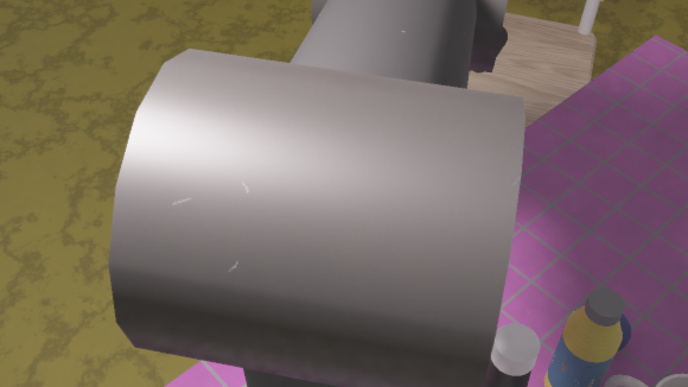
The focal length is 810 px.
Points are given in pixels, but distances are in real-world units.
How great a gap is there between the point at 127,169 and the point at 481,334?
0.354ft

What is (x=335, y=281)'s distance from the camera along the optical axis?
222 mm

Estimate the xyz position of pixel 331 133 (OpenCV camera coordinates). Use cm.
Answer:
(-0.4, -1.7, 22.9)

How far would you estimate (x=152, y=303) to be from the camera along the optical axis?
0.774 feet

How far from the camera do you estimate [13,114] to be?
2.24m

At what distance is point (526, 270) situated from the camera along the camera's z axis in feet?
2.84

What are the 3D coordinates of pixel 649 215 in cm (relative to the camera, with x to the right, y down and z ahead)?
(34.8, 2.5, 92.4)

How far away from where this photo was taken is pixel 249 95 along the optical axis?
239 mm

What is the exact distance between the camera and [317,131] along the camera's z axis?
229 mm

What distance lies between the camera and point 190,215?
22.5cm

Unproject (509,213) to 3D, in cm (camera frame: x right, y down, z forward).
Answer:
(4.4, 0.5, 21.7)

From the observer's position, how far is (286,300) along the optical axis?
0.23 meters

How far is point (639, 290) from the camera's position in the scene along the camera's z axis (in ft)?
2.79
